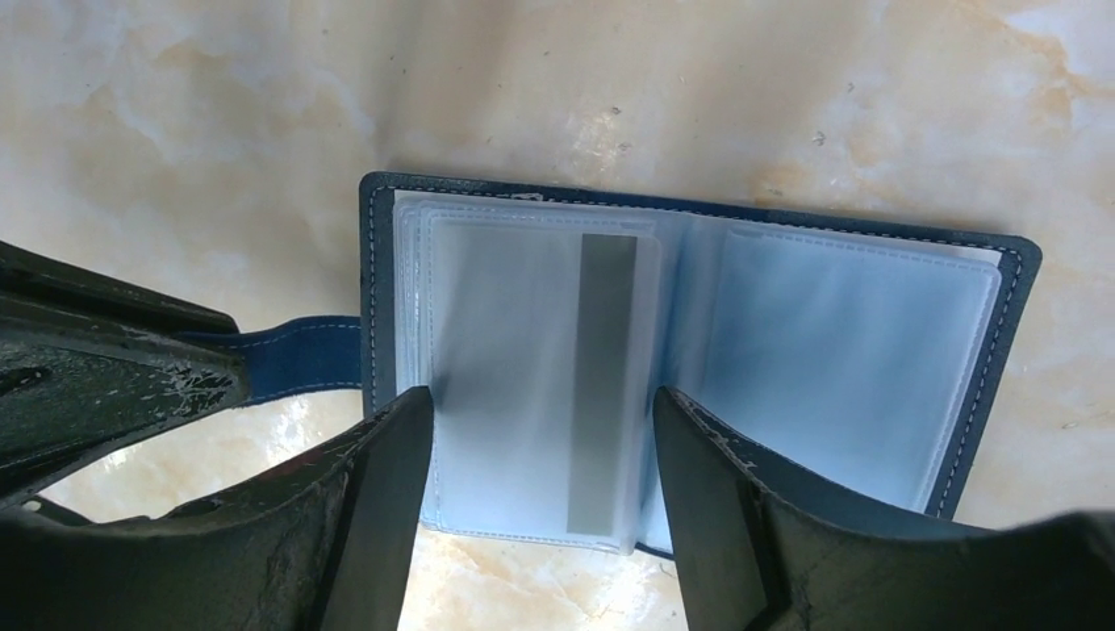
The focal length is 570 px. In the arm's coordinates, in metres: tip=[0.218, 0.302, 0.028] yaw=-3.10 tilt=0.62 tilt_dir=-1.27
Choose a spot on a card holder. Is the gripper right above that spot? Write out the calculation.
Card holder: pixel (559, 299)
Going straight down, the gripper lands at: (542, 397)
Gap right in the image ≈ 0.004 m
Gap up in the image ≈ 0.027 m
Image right, in the arm's axes = (cos(yaw), sin(yaw)) = (cos(-3.10), sin(-3.10)) = (-0.999, -0.042)
Image up, in the arm's axes = (-sin(yaw), cos(yaw)) = (0.042, -0.999)
Move = gap right × image right + gap up × image up = 0.004 × (-0.999, -0.042) + 0.027 × (0.042, -0.999) = (-0.003, -0.027) m
New position = tip + move = (0.218, 0.302) + (-0.003, -0.027) = (0.215, 0.275) m
Distance to move = √((-0.003)² + (-0.027)²) = 0.027 m
Lined up (within 0.02 m)? 0.027 ≥ 0.02, so no
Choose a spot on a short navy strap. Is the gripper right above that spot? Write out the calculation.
Short navy strap: pixel (300, 355)
Going straight down, the gripper lands at: (542, 397)
Gap right in the image ≈ -0.060 m
Gap up in the image ≈ 0.012 m
Image right, in the arm's axes = (cos(yaw), sin(yaw)) = (cos(-3.10), sin(-3.10)) = (-0.999, -0.042)
Image up, in the arm's axes = (-sin(yaw), cos(yaw)) = (0.042, -0.999)
Move = gap right × image right + gap up × image up = -0.060 × (-0.999, -0.042) + 0.012 × (0.042, -0.999) = (0.060, -0.009) m
New position = tip + move = (0.218, 0.302) + (0.060, -0.009) = (0.278, 0.293) m
Distance to move = √(0.060² + (-0.009)²) = 0.061 m
Lined up (within 0.02 m)? 0.061 ≥ 0.02, so no
